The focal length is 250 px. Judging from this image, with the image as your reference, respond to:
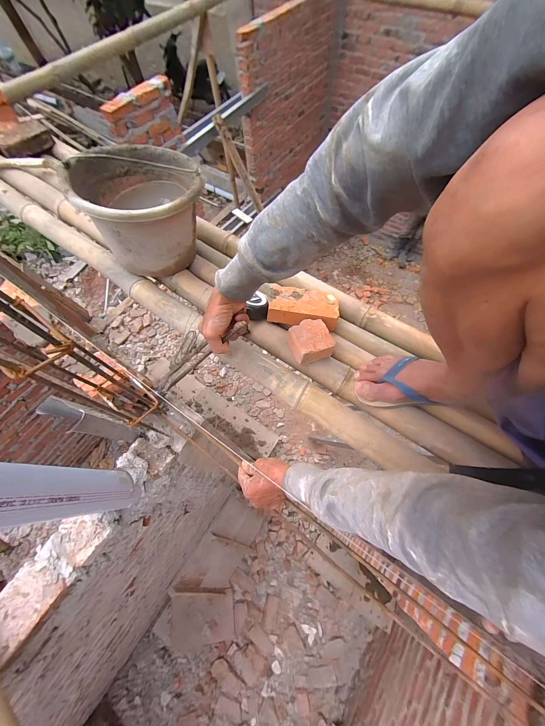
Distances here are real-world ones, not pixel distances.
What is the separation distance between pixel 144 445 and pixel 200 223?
24.67 inches

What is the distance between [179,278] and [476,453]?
0.747 metres

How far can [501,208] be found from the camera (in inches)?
5.64

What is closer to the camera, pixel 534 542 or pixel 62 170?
pixel 534 542

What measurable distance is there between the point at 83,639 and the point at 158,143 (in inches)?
102.11

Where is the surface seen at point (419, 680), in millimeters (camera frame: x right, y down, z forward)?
(951, 2061, 1651)

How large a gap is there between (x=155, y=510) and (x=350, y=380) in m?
0.659

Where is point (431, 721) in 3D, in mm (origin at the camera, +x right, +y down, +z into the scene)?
(891, 2015, 1430)

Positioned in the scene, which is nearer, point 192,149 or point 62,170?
point 62,170

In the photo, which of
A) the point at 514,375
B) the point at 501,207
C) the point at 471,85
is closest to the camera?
the point at 501,207

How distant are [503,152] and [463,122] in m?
0.061

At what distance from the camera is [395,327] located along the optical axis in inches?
23.31

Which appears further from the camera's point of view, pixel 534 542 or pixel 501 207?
pixel 534 542

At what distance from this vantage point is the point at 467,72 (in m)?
0.171

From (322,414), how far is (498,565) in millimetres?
311

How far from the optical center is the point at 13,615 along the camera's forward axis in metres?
0.485

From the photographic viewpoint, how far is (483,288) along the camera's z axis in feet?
0.606

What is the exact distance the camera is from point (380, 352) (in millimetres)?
574

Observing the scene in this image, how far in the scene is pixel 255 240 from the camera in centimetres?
35.9

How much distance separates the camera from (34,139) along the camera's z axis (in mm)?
906

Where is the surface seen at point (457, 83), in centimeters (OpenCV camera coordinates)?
(12.8, -19.4, 17.7)

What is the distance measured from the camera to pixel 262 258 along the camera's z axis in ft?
1.204

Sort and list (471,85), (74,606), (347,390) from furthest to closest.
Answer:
1. (74,606)
2. (347,390)
3. (471,85)
